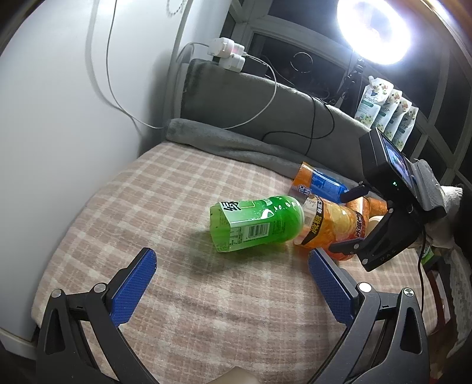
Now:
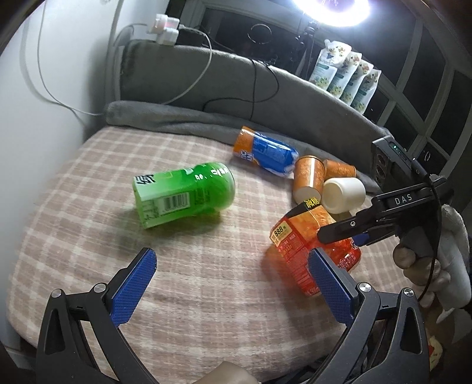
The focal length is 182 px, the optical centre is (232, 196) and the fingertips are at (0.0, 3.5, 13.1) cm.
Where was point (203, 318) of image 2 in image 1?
[269, 337]
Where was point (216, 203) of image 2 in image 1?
[288, 235]
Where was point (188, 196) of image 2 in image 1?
[269, 226]
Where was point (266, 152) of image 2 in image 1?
[322, 189]
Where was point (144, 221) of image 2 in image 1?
[227, 246]
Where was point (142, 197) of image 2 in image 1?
[231, 224]
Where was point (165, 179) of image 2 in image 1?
[249, 208]
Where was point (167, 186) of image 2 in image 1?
[252, 215]
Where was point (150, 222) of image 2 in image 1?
[232, 247]
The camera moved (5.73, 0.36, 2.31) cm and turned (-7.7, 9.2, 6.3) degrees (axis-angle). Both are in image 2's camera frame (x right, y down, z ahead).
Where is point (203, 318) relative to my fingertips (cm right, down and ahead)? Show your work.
Same point in image 1: (269, 337)
Lens distortion: too large to triangulate
Depth ≈ 14.8 cm
Right of the camera ≈ -2.8 cm
Down from the camera ≈ 12.0 cm
Offset = (right, down, depth) − fingertips = (-2.8, 12.0, 14.8) − (0.0, 3.5, 13.1) = (-2.8, 8.5, 1.7) cm
Between the fingers? no
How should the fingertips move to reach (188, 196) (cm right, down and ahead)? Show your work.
Same point in image 1: (269, 226)
Lens distortion: small
With the camera's turn undone = (269, 226) rotated by (7.7, -9.2, -6.3) degrees = (241, 198)
Shift in x = 241 − 188 = 53 px
Pixels from centre = 241 − 232 = 9 px
Depth = (focal length × move right − pixels from centre × move ahead) / shift = (182 × 5.73 − 9 × 2.31) / 53 = (1042.86 − 20.79) / 53 = 1022.07 / 53 = 19.3 cm
Right of the camera = (x − centre x) × depth / focal length = (188 − 232) × 19.3 / 182 = -4.7 cm
Down from the camera = (y − centre y) × depth / focal length = (196 − 196) × 19.3 / 182 = 0.0 cm
Offset = (right, down, depth) − fingertips = (-4.7, 0.0, 19.3) − (0.0, 3.5, 13.1) = (-4.7, -3.5, 6.2) cm
Between the fingers? no
